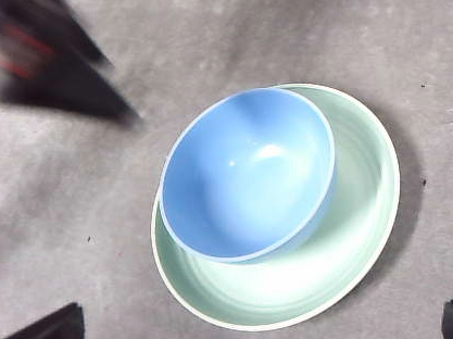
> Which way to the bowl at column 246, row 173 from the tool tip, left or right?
left
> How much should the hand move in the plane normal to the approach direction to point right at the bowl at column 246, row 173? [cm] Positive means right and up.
-1.4, -5.5
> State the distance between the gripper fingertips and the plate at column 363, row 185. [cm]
25.7
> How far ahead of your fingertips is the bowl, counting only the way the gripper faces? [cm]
28.4
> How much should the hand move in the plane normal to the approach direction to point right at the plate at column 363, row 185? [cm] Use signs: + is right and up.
7.5, -5.0
